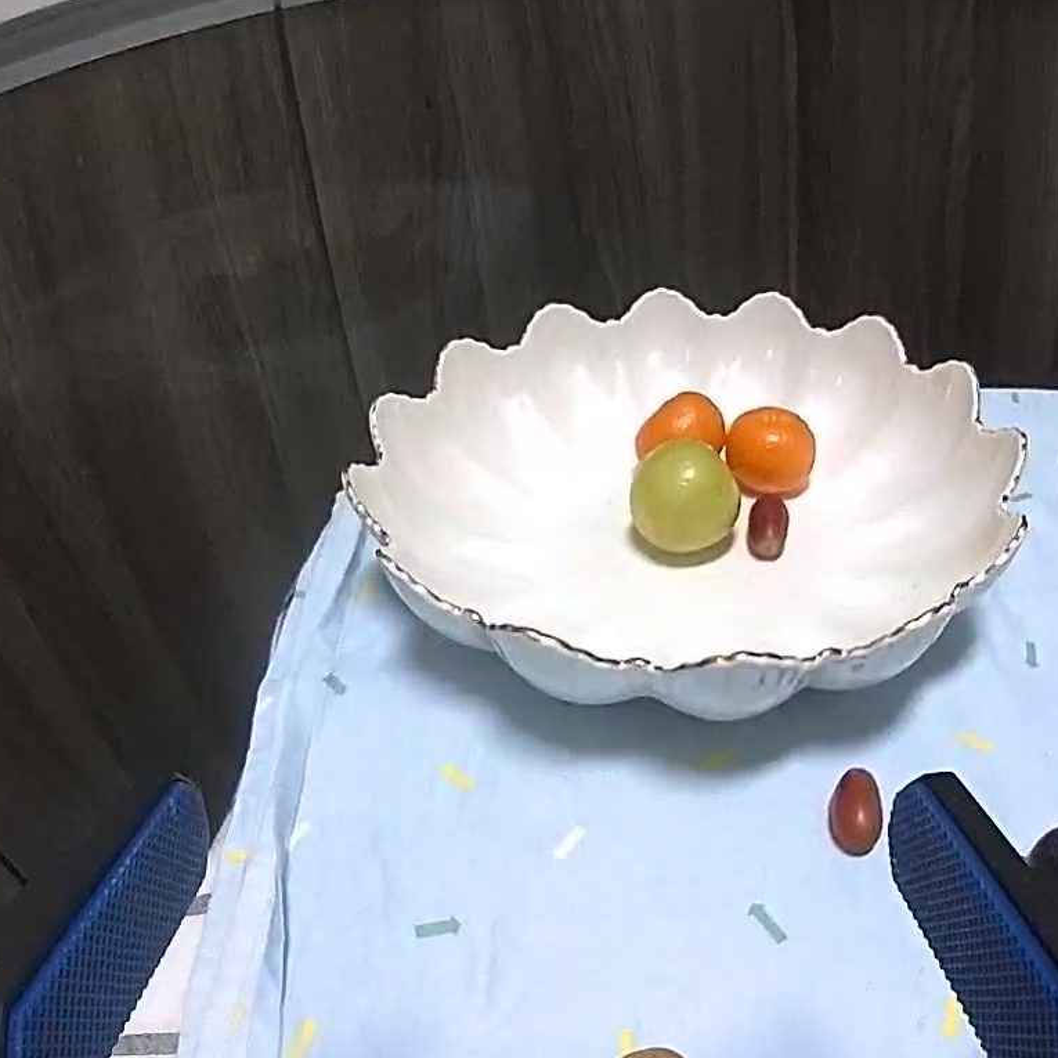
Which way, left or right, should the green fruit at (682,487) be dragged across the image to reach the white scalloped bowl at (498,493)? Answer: Left
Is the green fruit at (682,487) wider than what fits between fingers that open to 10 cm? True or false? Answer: False
